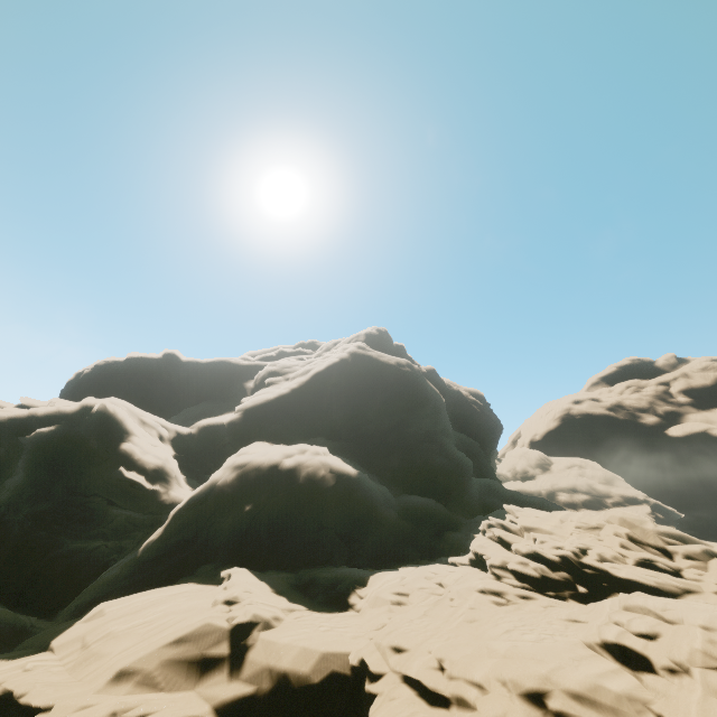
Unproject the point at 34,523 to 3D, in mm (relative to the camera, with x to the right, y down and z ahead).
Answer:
(-17627, 8981, 19484)

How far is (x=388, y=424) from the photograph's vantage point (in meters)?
36.6

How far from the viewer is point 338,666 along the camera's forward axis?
10.5 m

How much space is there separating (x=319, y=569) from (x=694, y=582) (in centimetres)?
1455

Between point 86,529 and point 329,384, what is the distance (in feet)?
73.5

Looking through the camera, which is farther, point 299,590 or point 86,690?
point 299,590

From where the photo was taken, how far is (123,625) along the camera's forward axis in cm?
1262

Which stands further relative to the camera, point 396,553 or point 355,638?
point 396,553

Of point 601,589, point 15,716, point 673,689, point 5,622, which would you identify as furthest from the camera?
point 5,622

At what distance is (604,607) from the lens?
10.9m

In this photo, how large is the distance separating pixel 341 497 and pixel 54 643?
13.4 meters

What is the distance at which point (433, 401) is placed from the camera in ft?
138

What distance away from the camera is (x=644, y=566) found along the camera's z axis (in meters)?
13.2

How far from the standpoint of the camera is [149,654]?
10.7 m

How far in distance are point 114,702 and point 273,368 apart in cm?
3508

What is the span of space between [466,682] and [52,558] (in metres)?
24.2

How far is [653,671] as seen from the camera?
820cm

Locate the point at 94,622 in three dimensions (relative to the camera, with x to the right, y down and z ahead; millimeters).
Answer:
(-9625, 9625, 13078)

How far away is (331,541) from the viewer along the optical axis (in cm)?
1967

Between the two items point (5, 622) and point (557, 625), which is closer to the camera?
point (557, 625)

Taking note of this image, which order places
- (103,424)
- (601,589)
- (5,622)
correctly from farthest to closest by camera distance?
(103,424), (5,622), (601,589)

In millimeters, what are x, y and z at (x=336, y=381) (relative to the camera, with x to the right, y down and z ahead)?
(-2331, 2450, 38250)

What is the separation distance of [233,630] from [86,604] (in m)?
9.15
